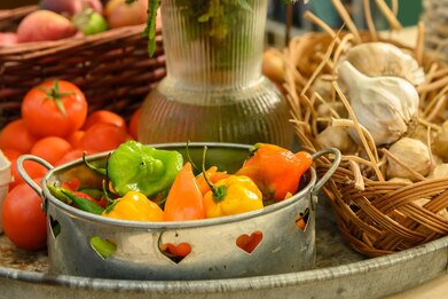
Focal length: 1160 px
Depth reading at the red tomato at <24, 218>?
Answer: 1038 mm
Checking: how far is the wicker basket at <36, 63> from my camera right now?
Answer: 1244 mm
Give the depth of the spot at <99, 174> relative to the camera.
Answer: 1018 mm
